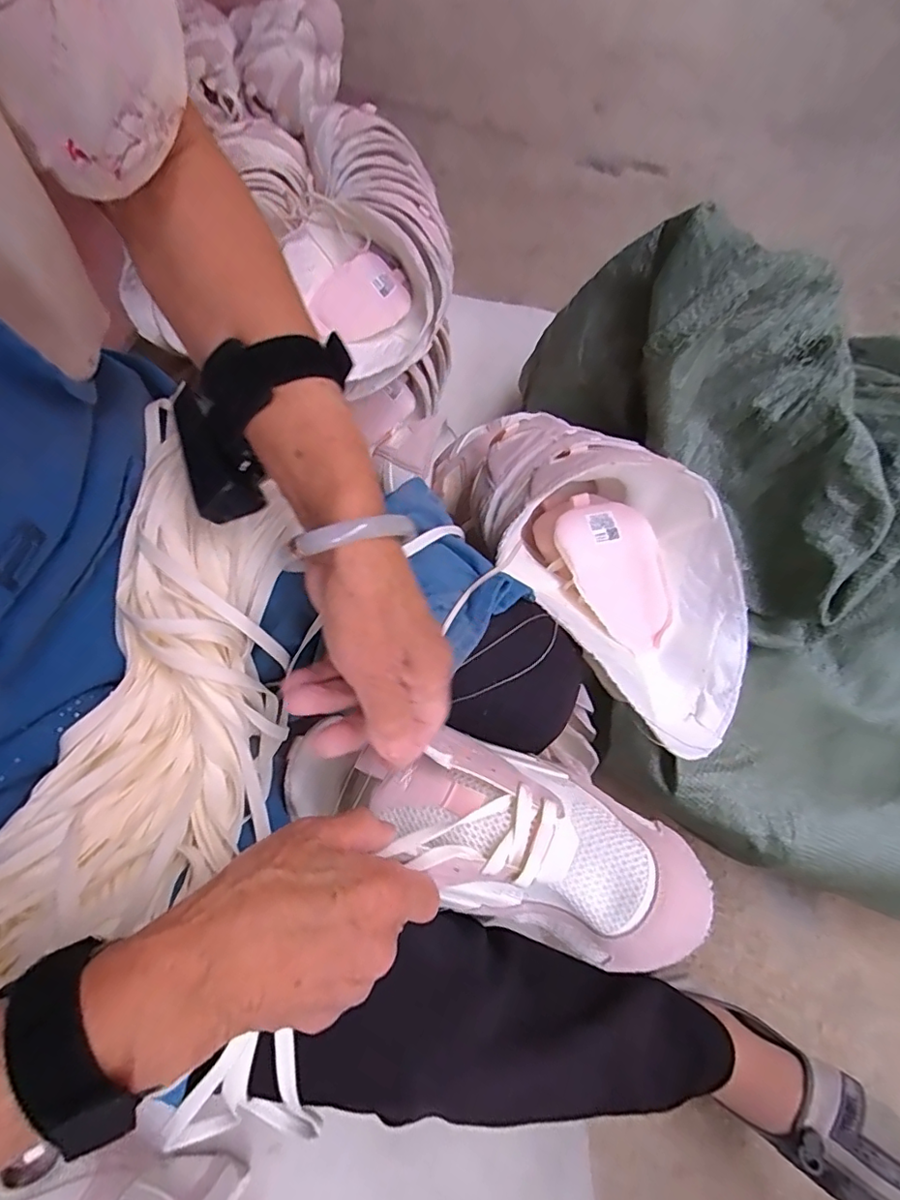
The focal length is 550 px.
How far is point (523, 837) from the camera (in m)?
0.29
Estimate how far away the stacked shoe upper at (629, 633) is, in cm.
41.2
